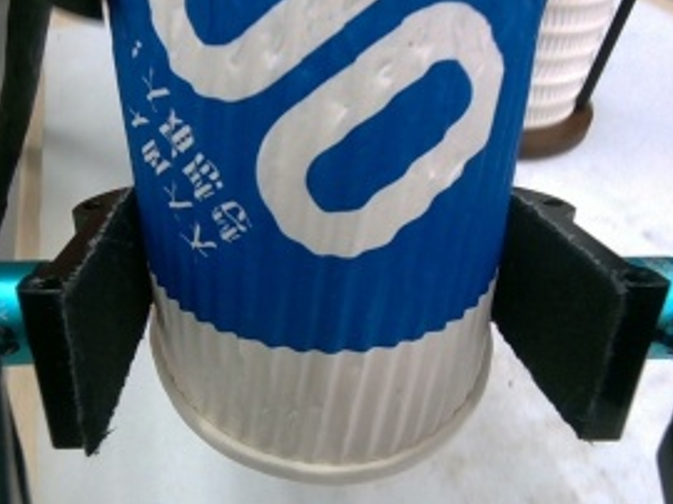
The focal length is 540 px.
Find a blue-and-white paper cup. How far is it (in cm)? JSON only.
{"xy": [322, 73], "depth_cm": 6.8}
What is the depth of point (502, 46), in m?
0.071
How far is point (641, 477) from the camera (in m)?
0.186
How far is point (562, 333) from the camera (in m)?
0.086
